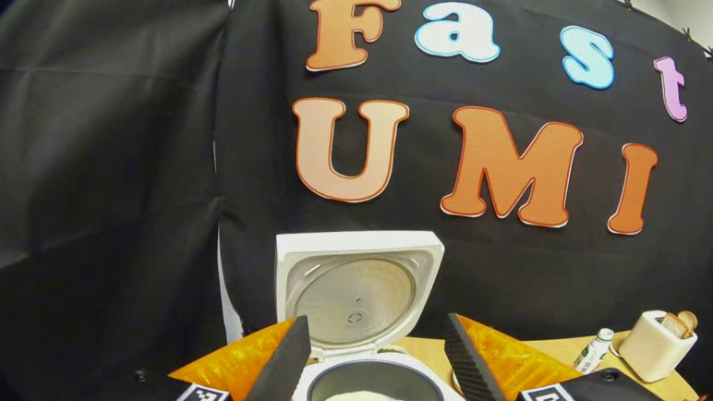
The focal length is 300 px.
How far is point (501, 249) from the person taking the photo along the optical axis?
66.4cm

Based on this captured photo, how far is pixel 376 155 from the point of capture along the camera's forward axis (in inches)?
28.95

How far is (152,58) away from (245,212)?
1.897ft

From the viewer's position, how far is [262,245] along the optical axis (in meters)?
0.874

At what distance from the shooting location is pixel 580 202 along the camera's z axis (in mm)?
579

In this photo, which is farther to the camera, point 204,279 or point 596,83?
point 204,279

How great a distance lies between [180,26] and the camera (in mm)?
565

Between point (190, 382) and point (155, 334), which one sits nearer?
point (190, 382)

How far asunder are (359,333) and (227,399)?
0.442 metres

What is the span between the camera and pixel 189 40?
621 millimetres

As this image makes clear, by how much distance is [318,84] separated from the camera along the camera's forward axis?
747 millimetres

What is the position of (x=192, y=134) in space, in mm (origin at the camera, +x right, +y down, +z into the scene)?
(-468, -210, 727)

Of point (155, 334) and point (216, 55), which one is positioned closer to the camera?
point (155, 334)

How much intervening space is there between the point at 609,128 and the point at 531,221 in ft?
1.162

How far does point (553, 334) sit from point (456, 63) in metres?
0.915

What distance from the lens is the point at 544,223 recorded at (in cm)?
61.8

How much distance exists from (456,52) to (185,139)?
30.08 inches

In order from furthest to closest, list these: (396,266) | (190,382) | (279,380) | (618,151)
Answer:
(618,151) > (396,266) > (279,380) > (190,382)

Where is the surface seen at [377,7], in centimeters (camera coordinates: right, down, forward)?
(4.8, -62.0, 67.0)

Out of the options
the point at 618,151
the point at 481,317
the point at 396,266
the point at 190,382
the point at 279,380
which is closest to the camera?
the point at 190,382

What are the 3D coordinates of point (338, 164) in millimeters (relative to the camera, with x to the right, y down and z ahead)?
(-48, -109, 771)

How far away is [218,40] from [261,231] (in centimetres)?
71.3

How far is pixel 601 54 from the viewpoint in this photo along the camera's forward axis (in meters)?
0.469
